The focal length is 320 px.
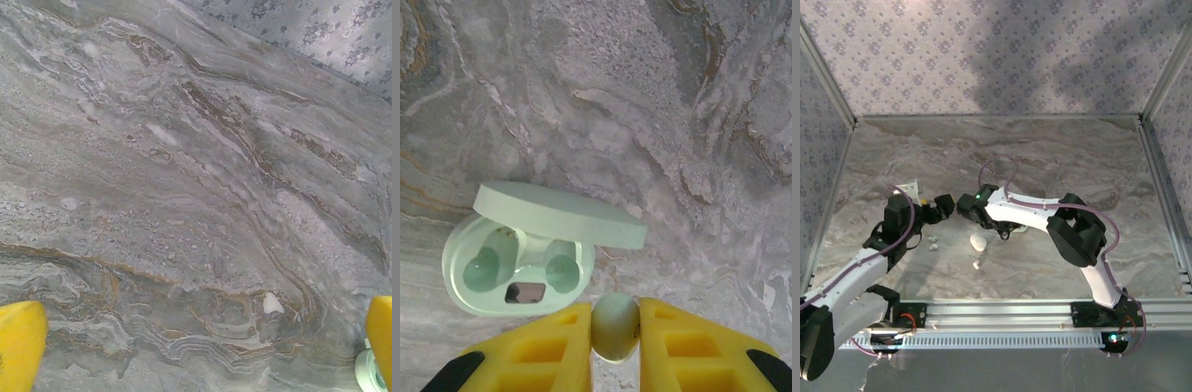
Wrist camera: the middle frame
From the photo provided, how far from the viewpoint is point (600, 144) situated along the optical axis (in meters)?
0.15

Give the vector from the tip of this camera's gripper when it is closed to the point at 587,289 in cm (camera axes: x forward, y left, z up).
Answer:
(6.9, 1.0, -1.2)

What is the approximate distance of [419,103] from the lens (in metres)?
0.11

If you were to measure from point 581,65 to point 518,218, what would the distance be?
0.265 feet

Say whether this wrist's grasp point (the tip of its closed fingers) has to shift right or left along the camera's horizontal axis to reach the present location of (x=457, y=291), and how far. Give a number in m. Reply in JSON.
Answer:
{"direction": "left", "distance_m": 0.051}

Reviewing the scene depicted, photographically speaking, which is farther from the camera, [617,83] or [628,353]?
[617,83]

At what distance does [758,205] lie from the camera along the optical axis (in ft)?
0.80

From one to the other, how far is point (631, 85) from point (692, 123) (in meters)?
0.05

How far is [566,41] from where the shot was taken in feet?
0.43

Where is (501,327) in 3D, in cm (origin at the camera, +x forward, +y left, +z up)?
(13.9, 4.1, -5.7)

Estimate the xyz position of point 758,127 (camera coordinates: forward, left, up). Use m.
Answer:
(0.222, -0.116, 0.049)

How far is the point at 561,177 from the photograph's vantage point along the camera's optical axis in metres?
0.14

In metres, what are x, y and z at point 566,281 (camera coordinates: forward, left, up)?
(0.130, 0.012, -0.034)

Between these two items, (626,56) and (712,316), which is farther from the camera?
(712,316)

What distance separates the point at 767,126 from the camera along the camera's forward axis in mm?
229

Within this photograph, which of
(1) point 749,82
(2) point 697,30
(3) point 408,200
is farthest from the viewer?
(1) point 749,82

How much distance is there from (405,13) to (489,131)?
0.04 m

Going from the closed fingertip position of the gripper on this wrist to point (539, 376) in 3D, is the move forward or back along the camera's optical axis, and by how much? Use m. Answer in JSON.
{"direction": "back", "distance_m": 0.035}

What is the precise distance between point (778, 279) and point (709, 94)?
20.1 centimetres

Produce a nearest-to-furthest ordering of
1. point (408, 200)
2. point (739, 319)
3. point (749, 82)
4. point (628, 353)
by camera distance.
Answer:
point (628, 353)
point (408, 200)
point (749, 82)
point (739, 319)

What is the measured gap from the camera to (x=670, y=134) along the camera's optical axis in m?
0.17

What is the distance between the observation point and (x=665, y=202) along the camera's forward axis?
0.18 meters

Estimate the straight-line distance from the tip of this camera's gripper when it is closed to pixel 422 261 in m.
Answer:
0.07

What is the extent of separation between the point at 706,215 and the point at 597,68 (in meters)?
0.12

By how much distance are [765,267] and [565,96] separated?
23.3cm

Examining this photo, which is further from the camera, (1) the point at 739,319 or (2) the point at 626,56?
(1) the point at 739,319

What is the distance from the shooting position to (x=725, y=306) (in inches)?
9.53
